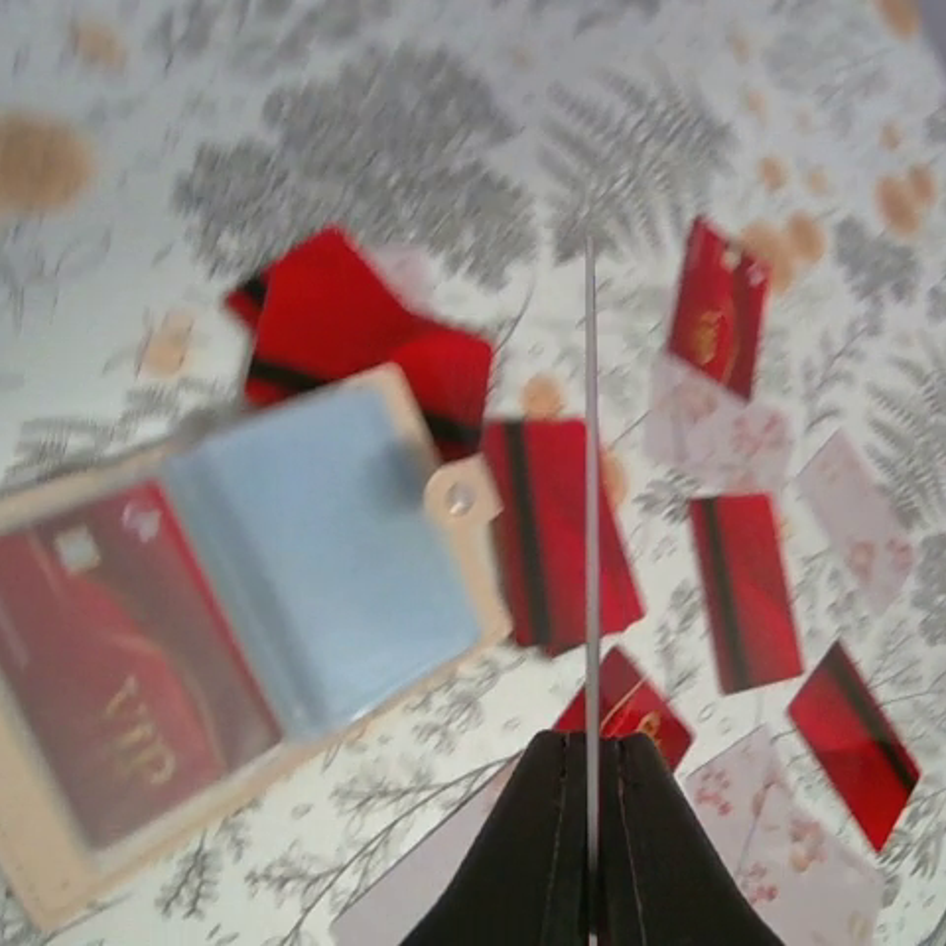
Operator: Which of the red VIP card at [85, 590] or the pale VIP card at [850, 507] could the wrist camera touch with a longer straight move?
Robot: the pale VIP card
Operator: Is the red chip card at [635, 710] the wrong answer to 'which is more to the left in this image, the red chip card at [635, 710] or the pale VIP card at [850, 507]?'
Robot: no
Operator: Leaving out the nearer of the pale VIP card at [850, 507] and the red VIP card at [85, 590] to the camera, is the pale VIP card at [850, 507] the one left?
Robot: yes
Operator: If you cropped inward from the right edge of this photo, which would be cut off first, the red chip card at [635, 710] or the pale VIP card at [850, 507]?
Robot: the pale VIP card
